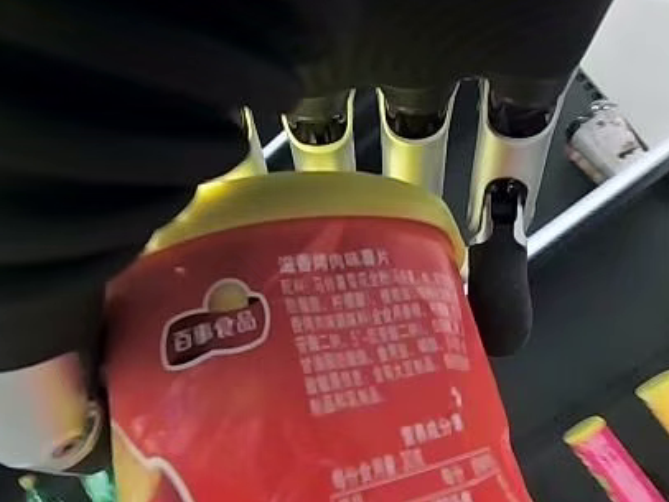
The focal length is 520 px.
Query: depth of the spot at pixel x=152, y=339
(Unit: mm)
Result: It's about 87 mm away.
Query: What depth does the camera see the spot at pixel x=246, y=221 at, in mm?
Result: The depth is 92 mm.
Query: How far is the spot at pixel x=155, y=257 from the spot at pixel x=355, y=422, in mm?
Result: Estimated: 44 mm.
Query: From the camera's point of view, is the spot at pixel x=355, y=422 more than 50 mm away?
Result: yes
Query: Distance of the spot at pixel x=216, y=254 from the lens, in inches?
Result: The spot at pixel x=216, y=254 sits about 3.5 in away.
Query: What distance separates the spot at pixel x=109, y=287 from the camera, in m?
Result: Estimated at 0.093 m.
